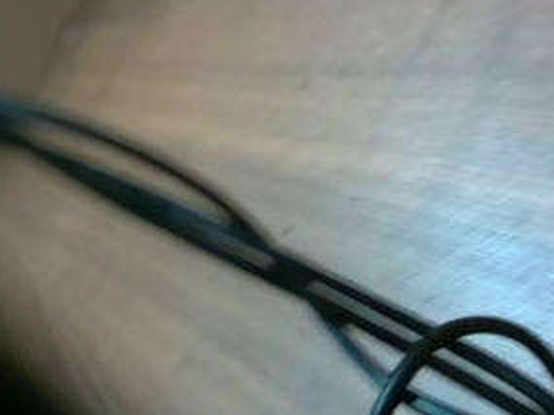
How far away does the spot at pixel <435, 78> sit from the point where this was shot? Roughly 24.2 cm from the viewpoint.
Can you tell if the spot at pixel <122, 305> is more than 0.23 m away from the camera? yes
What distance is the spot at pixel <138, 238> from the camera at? 36.9 cm or so.
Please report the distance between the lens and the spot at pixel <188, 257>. Roughly 31.7 cm from the viewpoint.
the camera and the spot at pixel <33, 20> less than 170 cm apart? yes
